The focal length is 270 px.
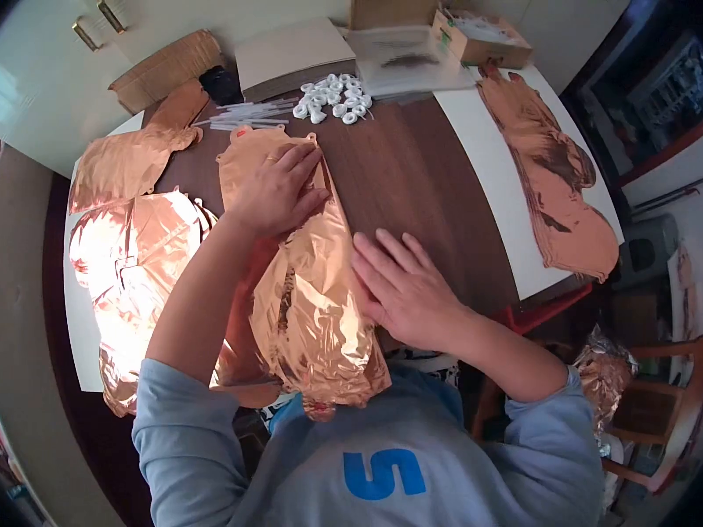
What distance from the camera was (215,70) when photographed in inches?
14.94

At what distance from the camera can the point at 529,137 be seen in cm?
35.3

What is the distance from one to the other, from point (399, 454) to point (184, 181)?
0.473 metres

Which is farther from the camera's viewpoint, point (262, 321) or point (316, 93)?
point (316, 93)

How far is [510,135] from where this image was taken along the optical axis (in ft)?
1.164

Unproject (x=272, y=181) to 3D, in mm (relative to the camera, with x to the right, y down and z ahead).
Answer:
(-95, -98, 304)

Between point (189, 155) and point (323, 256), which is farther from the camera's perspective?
point (189, 155)

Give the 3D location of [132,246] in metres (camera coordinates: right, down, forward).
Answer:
(-0.358, -0.025, 0.334)

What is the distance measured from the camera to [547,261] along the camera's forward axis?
0.329 metres

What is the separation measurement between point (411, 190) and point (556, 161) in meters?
0.297

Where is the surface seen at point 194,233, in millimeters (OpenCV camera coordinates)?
(-223, -41, 336)

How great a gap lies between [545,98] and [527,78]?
0.056m

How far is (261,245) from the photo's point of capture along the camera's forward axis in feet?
1.123

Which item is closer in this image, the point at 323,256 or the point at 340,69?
the point at 323,256

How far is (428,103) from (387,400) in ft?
1.542

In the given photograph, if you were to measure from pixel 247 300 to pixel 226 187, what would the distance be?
167mm

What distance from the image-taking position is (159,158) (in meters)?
0.359

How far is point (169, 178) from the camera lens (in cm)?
35.8

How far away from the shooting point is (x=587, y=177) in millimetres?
355

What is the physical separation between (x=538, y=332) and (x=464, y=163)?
0.828 m

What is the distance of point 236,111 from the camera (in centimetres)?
36.8
